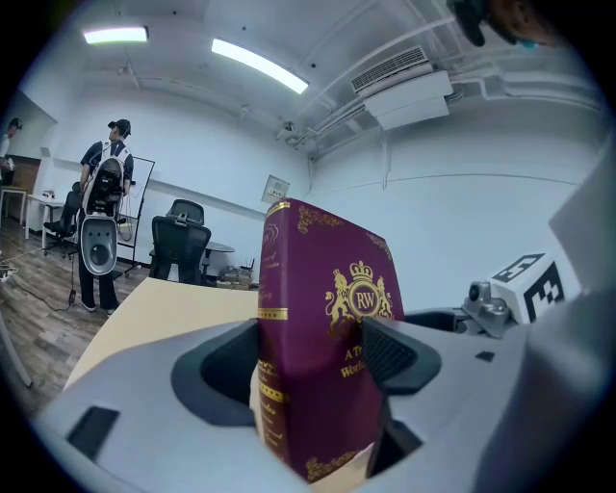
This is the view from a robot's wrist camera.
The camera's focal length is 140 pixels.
Query: What's the spatial distance between the spot at (328,137) and the book near (323,336) in inches?
Result: 125.3
Query: What's the depth to the book near (323,336) in inches?
Result: 3.0
Query: What is the depth value of the spot at (356,294) in inches?
Result: 4.0
Query: Kindly provide the distance between the spot at (378,272) and the spot at (342,377). (in inches)
Result: 3.5
Query: Determine whether the spot at (357,310) or the spot at (342,377) is closer to the camera.
Result: spot at (342,377)
